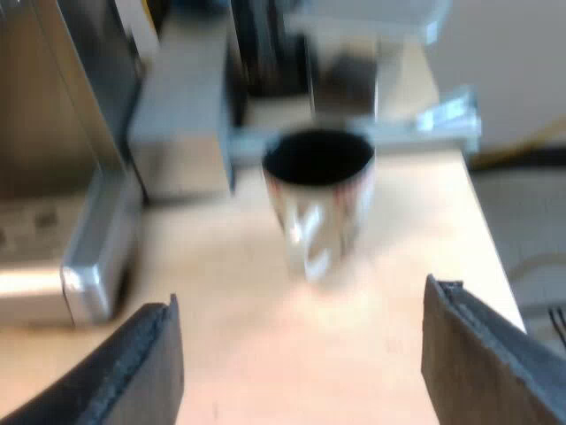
Q: camera to the white mug distance pls
No need to be exact.
A: about 44 centimeters
Q: The handle at pixel <299, 230> and the espresso machine at pixel <72, 189>: distance? No need to be exact.
A: about 21 centimeters
Q: I'd like to know the width of the white mug. No need to be exact.
A: about 8 centimeters
Q: From the camera's point of view, which is nearer: the espresso machine at pixel <72, 189> or the handle?
A: the handle
